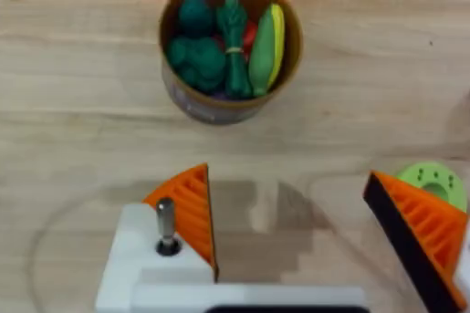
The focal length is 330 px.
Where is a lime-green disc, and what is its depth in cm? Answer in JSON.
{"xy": [430, 176], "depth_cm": 39.6}
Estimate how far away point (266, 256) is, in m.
0.39
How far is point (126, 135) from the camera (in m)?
0.39
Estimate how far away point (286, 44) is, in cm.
34.5
